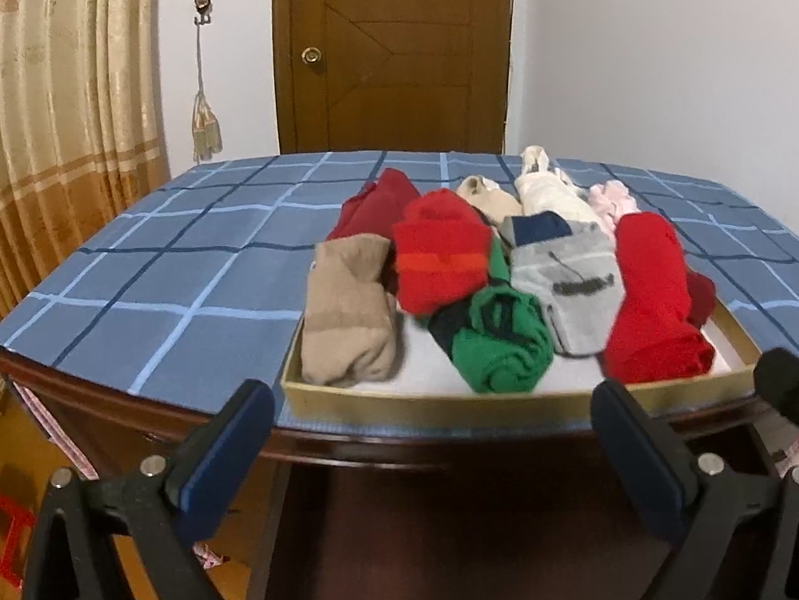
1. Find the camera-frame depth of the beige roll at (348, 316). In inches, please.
7.6 in
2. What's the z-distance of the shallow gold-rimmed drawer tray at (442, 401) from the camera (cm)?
16.8 cm
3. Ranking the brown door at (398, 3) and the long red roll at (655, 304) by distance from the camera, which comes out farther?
the brown door
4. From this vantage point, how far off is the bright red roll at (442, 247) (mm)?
210 mm
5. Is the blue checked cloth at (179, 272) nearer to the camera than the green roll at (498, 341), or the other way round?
the green roll
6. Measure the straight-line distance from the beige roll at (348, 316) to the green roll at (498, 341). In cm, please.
7.8 cm
